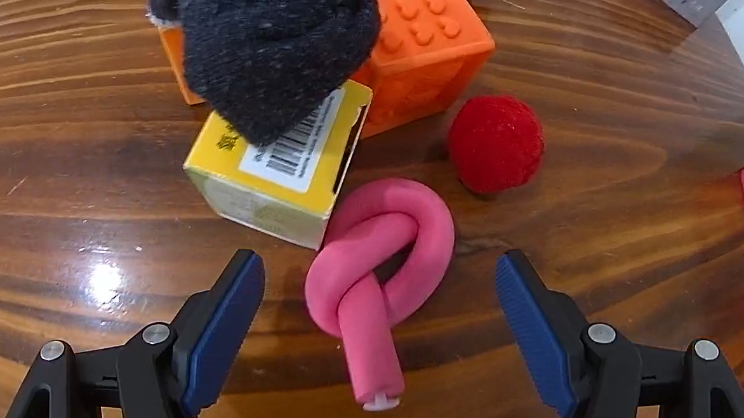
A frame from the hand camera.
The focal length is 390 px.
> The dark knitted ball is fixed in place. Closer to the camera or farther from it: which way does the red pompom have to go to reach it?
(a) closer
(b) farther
a
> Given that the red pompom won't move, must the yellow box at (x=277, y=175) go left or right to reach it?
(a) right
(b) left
a
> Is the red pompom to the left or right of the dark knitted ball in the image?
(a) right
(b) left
a
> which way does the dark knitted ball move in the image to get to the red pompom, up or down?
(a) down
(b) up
a
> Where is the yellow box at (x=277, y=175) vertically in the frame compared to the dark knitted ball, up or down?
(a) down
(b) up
a
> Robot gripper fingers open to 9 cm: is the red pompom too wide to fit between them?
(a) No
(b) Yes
a
